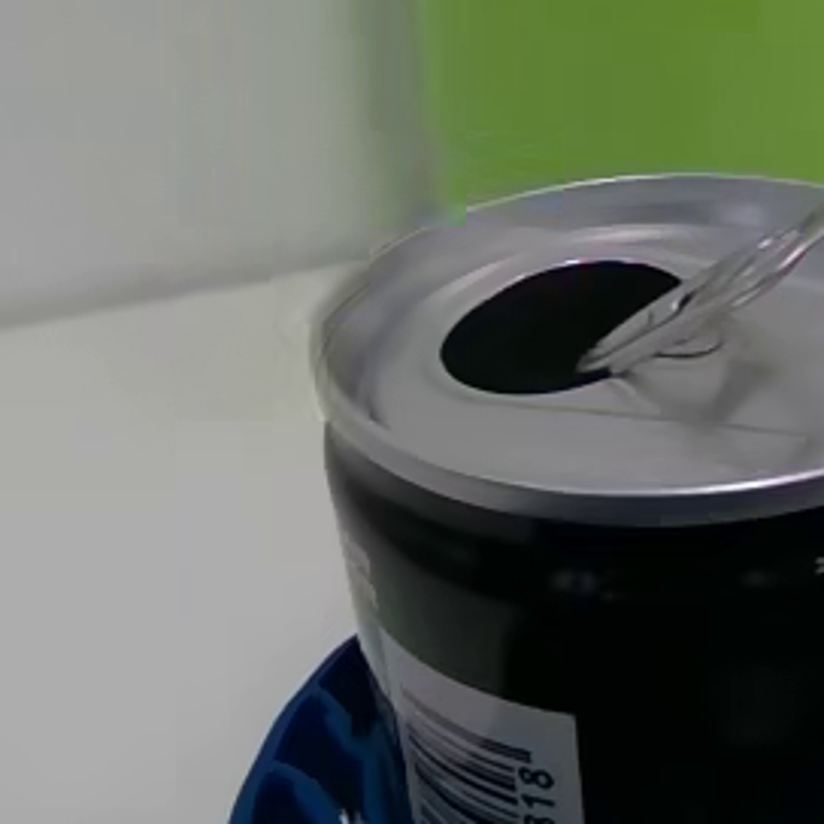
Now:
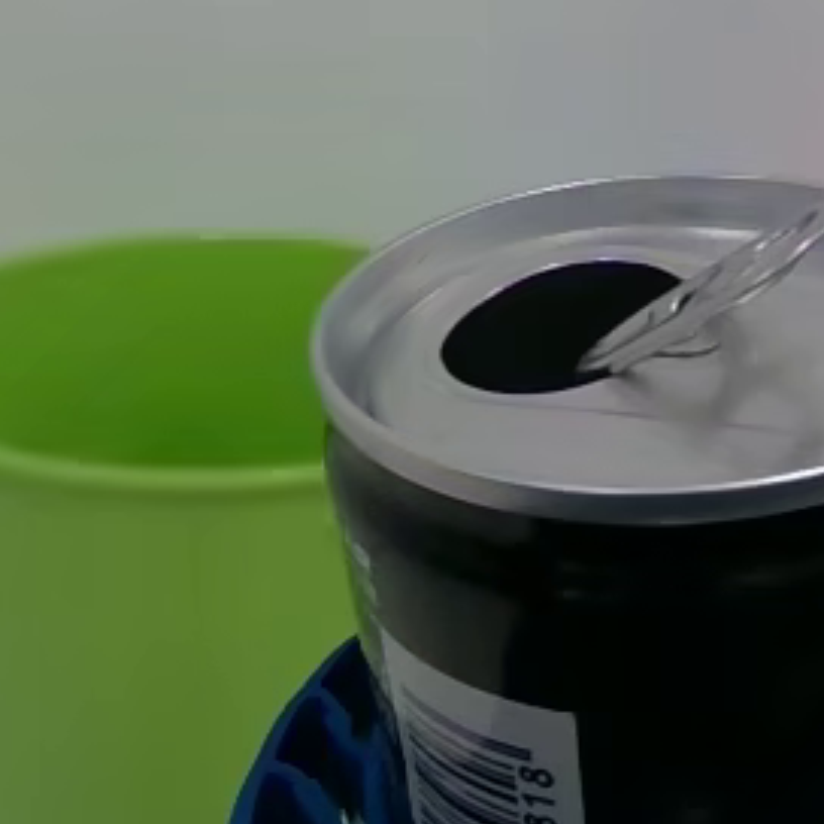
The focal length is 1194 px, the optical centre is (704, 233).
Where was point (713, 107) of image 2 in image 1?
out of view
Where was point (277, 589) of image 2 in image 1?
out of view
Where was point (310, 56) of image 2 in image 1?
out of view
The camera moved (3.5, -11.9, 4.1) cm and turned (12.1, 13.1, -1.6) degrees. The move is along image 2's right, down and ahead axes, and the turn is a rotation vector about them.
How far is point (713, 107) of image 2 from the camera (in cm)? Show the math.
Same point in image 1: out of view, so can't triangulate
Depth ≈ 48.6 cm
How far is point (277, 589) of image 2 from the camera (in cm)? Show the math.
Same point in image 1: out of view, so can't triangulate
Depth ≈ 25.1 cm
